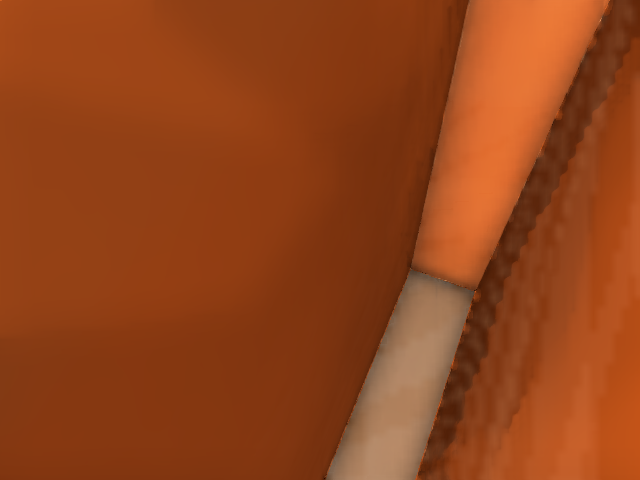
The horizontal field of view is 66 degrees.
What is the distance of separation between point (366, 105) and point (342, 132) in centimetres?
3.4

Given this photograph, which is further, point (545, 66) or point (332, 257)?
point (545, 66)

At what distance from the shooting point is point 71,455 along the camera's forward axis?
0.121 metres

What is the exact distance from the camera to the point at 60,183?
0.091m

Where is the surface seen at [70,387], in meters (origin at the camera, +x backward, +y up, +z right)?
(-0.113, -0.034, -0.057)

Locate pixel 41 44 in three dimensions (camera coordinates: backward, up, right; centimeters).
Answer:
(-7.8, 3.1, -4.4)

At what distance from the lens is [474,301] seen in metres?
0.808

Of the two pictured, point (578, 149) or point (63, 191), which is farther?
point (578, 149)

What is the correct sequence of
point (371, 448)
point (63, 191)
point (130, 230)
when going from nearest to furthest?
point (63, 191)
point (130, 230)
point (371, 448)

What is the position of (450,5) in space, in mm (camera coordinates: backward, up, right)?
(-401, 190, 106)

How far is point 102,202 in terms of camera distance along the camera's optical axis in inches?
4.03

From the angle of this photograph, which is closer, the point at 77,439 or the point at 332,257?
the point at 77,439

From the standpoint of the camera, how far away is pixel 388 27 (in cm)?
25.6

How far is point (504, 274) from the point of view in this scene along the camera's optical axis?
50.1 cm

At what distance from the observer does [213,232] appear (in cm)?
15.2

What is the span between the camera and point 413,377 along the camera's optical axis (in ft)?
2.577

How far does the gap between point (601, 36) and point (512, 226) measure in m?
0.248

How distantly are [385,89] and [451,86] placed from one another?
0.309 metres

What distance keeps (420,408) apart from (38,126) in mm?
757

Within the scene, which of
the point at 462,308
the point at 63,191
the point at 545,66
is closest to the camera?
the point at 63,191

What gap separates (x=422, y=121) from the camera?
46.5cm

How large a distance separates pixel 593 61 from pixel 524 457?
33.9 centimetres

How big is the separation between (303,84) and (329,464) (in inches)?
25.69
